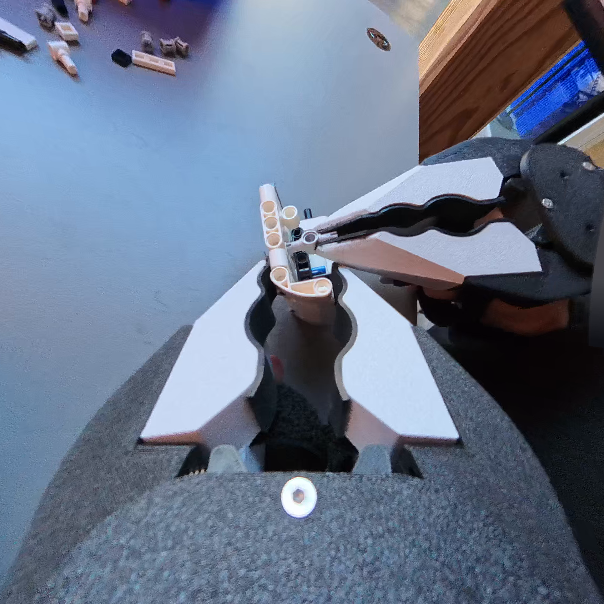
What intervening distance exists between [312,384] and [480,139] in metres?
0.16

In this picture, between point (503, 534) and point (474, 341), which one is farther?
point (474, 341)

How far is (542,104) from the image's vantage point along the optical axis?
2593 millimetres

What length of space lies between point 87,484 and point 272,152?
0.670 feet

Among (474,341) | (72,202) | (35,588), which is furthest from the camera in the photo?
(474,341)

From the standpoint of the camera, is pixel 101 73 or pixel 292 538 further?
pixel 101 73

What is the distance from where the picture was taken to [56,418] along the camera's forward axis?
11.0 cm

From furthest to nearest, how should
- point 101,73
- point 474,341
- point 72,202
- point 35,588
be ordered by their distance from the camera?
point 474,341, point 101,73, point 72,202, point 35,588

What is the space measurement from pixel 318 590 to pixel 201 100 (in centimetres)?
24.1

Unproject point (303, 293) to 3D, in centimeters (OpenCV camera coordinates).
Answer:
(0.1, -0.4, 11.5)

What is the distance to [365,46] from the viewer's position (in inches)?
12.35

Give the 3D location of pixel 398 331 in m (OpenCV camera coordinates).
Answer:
(0.032, 0.009, 0.093)

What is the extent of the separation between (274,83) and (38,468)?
275mm

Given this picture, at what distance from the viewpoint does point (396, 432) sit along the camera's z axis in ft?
0.21

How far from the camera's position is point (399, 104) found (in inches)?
11.97

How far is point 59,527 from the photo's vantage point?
0.164 ft

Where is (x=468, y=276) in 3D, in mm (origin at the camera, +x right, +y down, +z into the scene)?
(72, -11, 123)

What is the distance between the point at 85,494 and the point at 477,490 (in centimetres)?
7.3

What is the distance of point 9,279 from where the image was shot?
0.12 metres

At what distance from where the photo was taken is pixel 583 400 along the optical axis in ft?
0.53

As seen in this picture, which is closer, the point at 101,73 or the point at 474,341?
the point at 101,73

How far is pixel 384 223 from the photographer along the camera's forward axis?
134 millimetres

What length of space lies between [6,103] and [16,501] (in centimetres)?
17.4
